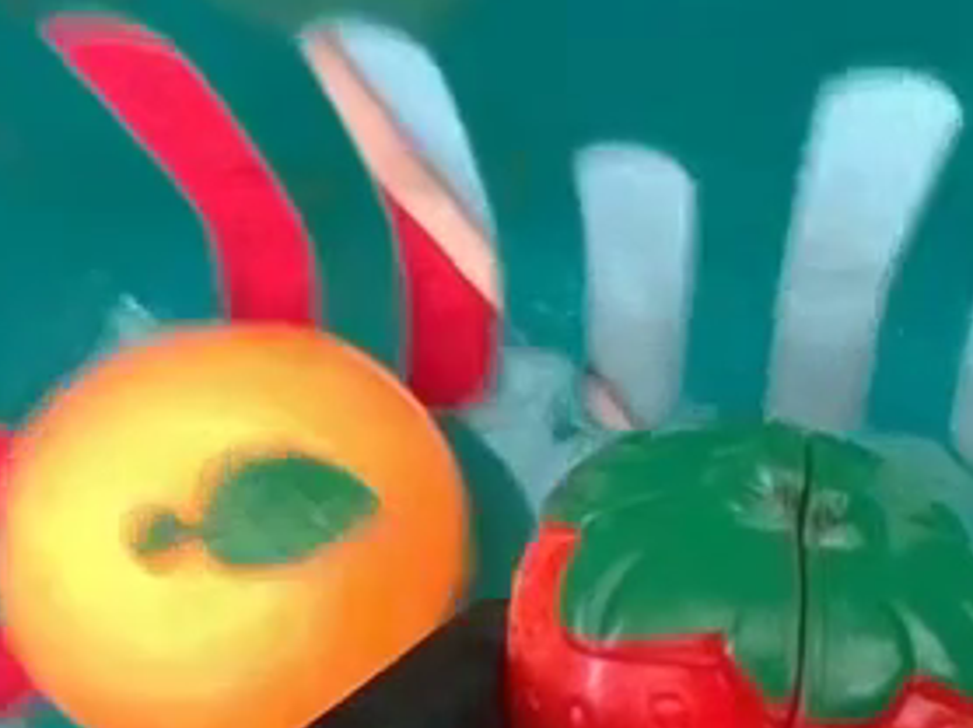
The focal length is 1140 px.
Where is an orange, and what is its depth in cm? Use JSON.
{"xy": [225, 544], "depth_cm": 11.5}
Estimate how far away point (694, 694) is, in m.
0.08
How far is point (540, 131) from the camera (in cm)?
12.4
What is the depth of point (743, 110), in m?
0.12
